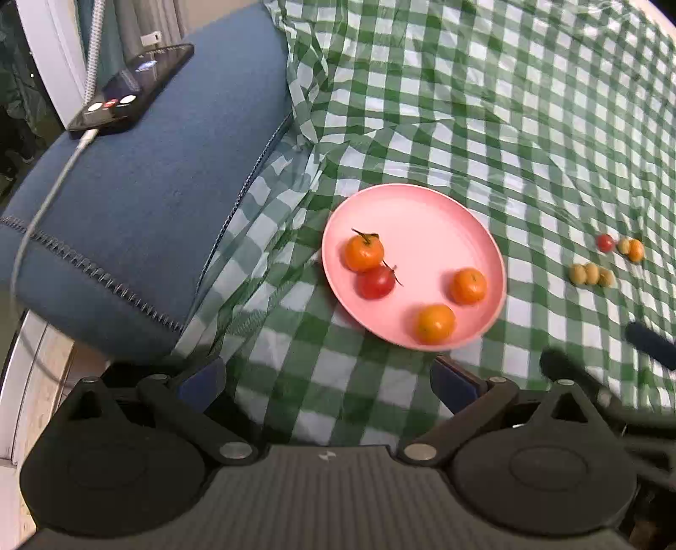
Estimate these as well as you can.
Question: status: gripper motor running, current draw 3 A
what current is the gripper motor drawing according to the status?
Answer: 3 A

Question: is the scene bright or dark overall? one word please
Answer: bright

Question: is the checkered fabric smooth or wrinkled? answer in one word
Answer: wrinkled

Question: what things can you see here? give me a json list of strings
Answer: ["phone", "white cable", "blue cushioned seat", "green and white checkered cloth", "pink plate", "tomatoes", "black gripper"]

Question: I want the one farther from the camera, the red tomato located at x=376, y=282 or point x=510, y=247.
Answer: Point x=510, y=247

